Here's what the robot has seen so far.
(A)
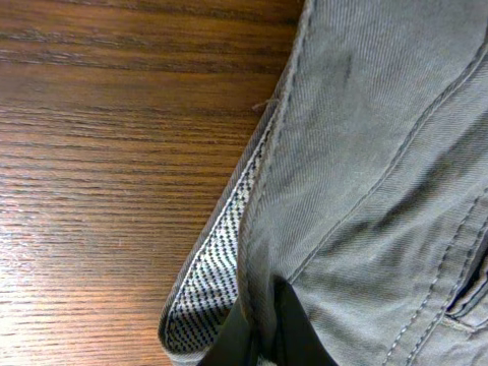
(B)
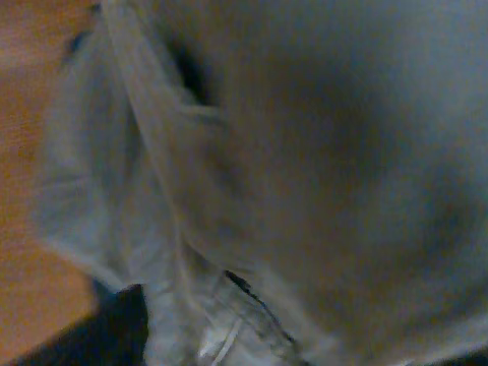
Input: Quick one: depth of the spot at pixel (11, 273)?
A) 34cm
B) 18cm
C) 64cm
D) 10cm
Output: A
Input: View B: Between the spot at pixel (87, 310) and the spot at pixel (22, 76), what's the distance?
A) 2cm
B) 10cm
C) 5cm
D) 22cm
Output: D
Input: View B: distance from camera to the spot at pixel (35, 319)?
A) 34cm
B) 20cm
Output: A
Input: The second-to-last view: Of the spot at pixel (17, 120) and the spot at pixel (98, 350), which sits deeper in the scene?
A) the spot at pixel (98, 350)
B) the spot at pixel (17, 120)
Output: A
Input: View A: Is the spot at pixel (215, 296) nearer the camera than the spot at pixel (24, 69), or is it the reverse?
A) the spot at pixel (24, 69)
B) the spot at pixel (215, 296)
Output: A
